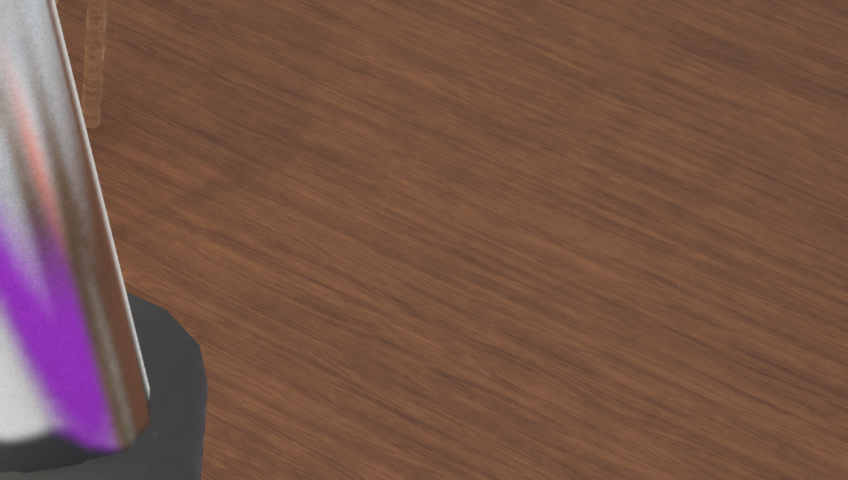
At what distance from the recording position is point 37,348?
0.41 m

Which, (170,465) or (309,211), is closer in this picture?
(170,465)

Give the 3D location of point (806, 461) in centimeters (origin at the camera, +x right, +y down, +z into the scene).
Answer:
(52.3, 30.3, 205.7)

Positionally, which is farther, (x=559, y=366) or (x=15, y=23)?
(x=559, y=366)

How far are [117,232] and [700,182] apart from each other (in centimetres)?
97.4

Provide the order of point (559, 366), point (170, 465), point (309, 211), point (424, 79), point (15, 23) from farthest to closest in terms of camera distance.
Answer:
point (424, 79) → point (309, 211) → point (559, 366) → point (170, 465) → point (15, 23)

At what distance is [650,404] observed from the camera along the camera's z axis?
2085mm

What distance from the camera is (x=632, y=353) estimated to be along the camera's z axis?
2158 mm

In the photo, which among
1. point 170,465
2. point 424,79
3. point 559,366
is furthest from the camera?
point 424,79

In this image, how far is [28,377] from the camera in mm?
411

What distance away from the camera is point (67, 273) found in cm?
40.1

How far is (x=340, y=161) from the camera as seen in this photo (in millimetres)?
2371

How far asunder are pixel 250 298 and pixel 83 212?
66.99 inches

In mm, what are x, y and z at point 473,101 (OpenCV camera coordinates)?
(84, -236, 2568)

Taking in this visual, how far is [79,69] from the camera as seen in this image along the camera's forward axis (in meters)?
2.42

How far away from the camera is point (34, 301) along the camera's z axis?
397 millimetres

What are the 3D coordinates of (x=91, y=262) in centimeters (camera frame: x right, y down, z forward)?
(-9.1, 0.6, 41.1)

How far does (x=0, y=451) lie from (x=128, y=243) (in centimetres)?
173.3

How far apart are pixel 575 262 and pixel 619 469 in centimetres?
41.1

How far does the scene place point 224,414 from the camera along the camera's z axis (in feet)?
6.31

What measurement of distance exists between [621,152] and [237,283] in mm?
759

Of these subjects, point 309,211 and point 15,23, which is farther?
point 309,211

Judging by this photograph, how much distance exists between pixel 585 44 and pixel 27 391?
7.986 ft
